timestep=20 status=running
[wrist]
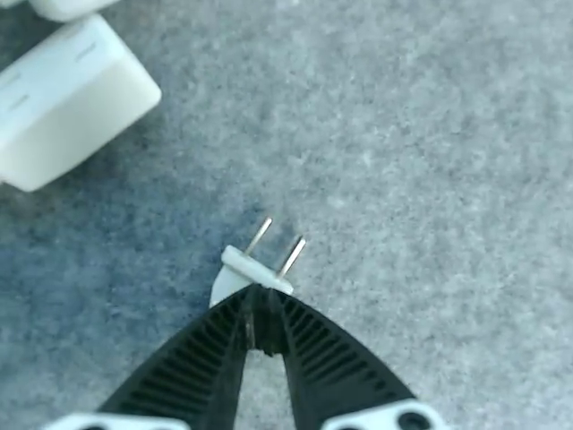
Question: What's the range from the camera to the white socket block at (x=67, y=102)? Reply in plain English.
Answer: 10.7 cm.

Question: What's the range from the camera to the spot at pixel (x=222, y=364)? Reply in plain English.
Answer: Maybe 9.4 cm.

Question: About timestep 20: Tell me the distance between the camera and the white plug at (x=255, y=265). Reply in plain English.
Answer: Around 13.1 cm.

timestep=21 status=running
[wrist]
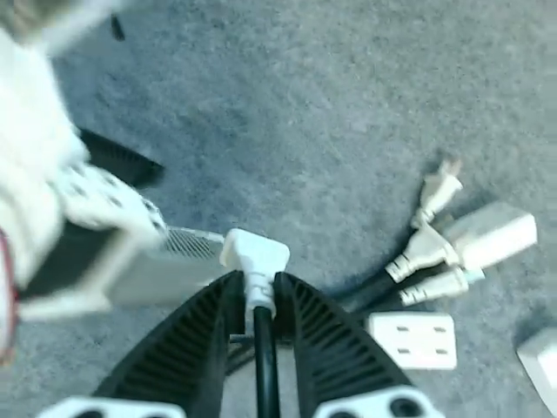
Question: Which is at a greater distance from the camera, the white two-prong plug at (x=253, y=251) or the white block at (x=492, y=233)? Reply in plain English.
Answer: The more distant is the white block.

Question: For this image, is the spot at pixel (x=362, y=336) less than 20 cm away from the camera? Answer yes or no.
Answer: Yes.

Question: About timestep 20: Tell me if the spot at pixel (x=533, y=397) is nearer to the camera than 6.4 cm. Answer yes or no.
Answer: No.

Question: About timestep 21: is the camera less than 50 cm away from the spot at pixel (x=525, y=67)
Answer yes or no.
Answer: Yes.

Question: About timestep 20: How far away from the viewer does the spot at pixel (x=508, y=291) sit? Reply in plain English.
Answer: Its depth is about 14.1 cm.

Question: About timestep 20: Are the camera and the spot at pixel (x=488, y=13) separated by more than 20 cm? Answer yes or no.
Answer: No.

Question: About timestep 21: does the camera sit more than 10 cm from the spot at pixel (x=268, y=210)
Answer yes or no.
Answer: Yes.

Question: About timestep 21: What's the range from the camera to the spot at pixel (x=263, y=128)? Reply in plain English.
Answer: It's about 25.8 cm away.

